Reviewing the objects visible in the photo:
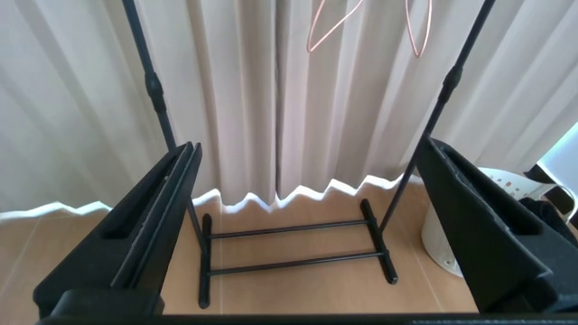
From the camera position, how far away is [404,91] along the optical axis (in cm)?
117.1

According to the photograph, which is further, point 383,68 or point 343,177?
point 343,177

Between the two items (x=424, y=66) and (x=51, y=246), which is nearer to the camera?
(x=424, y=66)

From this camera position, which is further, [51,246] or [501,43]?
[51,246]

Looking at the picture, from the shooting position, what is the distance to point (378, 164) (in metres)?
1.468

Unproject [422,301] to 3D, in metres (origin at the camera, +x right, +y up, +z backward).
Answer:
(0.538, -0.557, -1.172)

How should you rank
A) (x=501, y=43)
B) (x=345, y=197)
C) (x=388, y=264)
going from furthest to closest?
1. (x=345, y=197)
2. (x=388, y=264)
3. (x=501, y=43)

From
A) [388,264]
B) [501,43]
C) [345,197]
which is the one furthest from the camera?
[345,197]

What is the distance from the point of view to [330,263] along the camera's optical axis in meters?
1.278

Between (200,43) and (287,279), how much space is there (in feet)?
3.075

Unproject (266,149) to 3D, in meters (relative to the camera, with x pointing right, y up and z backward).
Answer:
(-0.078, 0.050, -1.167)

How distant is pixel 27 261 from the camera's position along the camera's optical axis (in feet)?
4.044

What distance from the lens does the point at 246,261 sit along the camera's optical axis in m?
1.271

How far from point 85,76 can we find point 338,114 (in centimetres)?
85.2

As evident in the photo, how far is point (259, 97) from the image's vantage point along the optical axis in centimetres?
101.0

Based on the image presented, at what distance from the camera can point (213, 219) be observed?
140.8cm

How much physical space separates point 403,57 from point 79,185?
4.528 ft

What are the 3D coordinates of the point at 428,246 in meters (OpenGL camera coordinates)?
(0.613, -0.364, -1.279)

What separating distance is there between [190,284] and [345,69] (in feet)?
3.337

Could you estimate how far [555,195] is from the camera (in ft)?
4.972

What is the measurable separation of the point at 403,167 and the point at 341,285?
64.4cm

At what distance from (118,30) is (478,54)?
1164 mm

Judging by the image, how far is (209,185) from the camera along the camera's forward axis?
4.355 ft
